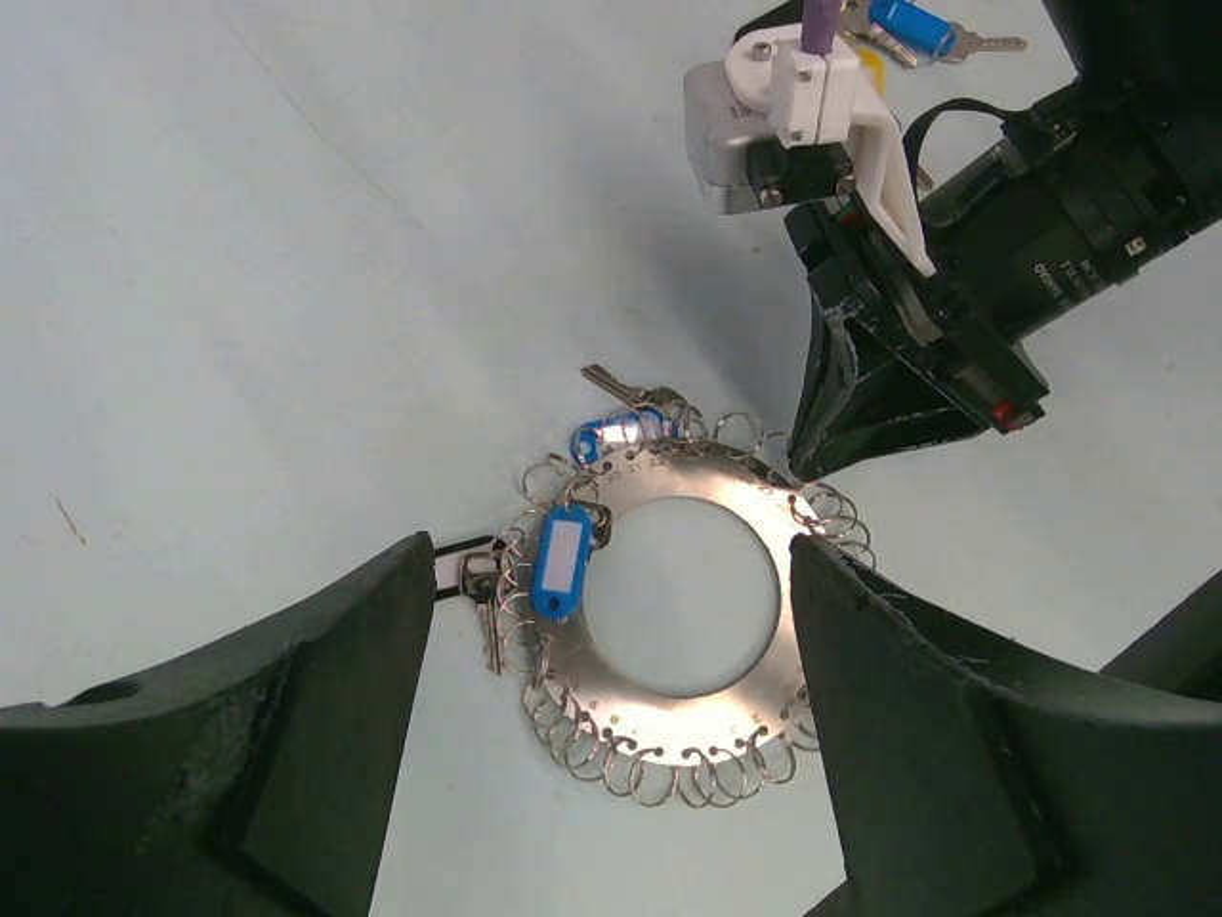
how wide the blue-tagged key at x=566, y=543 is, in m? Probably around 0.02 metres.
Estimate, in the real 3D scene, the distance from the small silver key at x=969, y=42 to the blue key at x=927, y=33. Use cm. They're about 3 centimetres apart.
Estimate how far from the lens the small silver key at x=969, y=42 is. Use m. That's 0.39 metres.
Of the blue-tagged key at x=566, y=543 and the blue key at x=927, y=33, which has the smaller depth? Pretty sure it's the blue-tagged key.
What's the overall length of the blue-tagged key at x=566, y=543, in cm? Roughly 5 centimetres at its longest.
